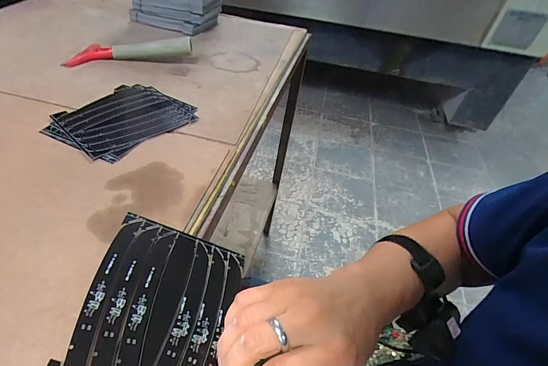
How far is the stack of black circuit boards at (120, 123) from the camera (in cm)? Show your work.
Opposite edges: (41, 132), (196, 107)
True size ≈ 22.1 cm
Size in the image = √((196 - 41)² + (132 - 107)²) = 157 px
Focal length ≈ 330 px
Depth = focal length × true size / size in the image = 330 × 22.1 / 157 = 46.5 cm
